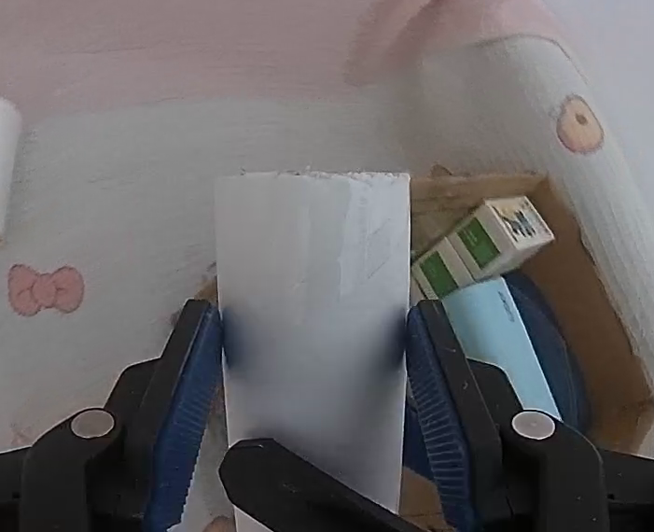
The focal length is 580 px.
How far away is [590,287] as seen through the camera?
0.495 m

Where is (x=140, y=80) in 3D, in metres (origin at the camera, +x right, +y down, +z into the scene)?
(-0.169, -0.162, 0.479)

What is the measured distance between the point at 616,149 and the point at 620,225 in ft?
0.272

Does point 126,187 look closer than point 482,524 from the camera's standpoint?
No

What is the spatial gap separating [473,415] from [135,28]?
1.589ft

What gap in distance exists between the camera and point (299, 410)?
0.398 ft

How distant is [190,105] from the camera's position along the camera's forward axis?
0.510m

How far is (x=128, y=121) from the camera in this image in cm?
46.0

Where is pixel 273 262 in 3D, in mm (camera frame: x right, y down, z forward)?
(-11, -1, 115)

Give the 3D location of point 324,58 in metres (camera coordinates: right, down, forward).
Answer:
(-0.003, -0.212, 0.564)

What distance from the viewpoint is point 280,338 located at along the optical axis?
4.64 inches

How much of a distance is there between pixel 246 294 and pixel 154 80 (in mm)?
431

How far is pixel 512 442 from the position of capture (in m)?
0.075

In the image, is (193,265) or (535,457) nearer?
(535,457)

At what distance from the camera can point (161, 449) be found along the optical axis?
79 millimetres

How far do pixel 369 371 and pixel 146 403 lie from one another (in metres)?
0.051

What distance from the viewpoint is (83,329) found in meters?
0.373

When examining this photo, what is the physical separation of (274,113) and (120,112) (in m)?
0.174

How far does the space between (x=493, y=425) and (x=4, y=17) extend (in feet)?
1.507

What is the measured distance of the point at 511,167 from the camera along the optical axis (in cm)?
55.0

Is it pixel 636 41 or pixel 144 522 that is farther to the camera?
pixel 636 41

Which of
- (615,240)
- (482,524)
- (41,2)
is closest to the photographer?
(482,524)

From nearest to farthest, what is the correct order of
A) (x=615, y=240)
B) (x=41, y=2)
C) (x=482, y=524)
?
(x=482, y=524) → (x=41, y=2) → (x=615, y=240)
